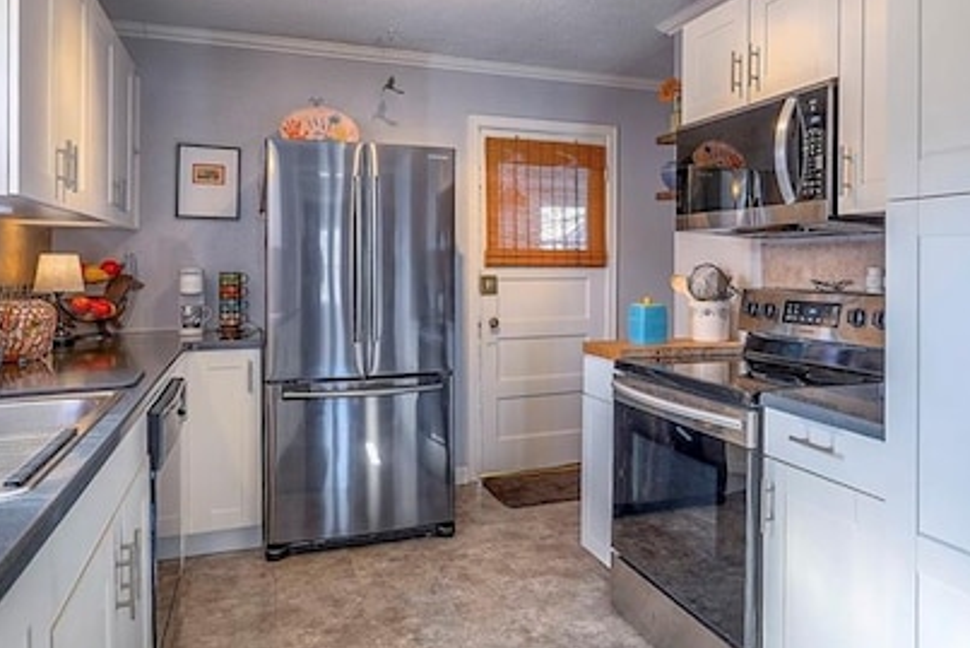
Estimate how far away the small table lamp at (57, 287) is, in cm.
293.8
